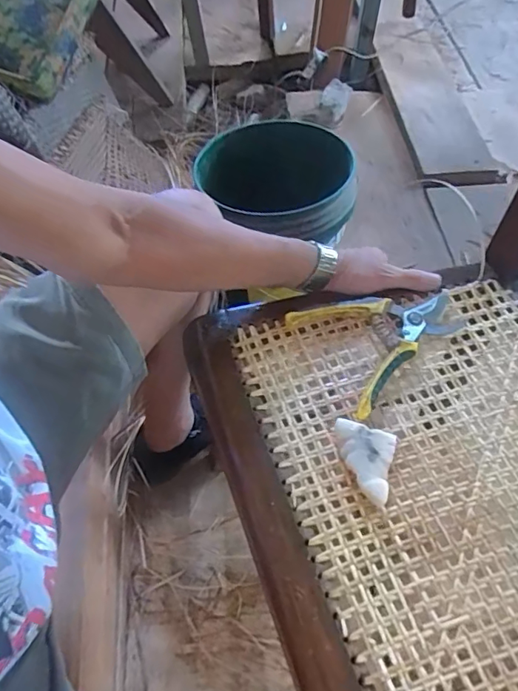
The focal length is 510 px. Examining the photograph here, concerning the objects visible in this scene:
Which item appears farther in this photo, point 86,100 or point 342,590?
point 86,100

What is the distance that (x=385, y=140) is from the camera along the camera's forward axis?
1.450 metres

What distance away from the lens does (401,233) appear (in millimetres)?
1305

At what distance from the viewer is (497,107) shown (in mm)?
1586

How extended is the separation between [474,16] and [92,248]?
1.994 meters

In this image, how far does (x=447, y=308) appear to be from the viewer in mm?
574

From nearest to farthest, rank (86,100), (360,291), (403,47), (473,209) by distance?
(360,291) < (86,100) < (473,209) < (403,47)

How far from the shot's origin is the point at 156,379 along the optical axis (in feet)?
2.216

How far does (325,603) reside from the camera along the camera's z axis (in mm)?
424

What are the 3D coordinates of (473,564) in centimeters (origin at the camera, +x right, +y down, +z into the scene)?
(18.3, 18.7, 43.9)

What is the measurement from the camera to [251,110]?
1.660 metres

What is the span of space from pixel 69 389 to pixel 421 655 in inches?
16.15

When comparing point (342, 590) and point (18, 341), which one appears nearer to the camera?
point (342, 590)

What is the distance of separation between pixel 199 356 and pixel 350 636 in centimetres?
29.7

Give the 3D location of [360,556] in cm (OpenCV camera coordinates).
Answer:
(8.8, 18.2, 44.2)

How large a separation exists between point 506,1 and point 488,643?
88.35 inches

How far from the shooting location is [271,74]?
1.665 m

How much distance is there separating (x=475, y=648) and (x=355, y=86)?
5.399 feet

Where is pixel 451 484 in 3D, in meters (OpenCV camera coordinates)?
(0.178, 0.128, 0.474)

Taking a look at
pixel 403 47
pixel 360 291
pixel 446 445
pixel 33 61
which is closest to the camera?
pixel 446 445

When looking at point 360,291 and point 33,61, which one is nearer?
point 360,291

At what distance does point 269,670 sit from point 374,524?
1.495 feet

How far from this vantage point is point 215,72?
1.734m
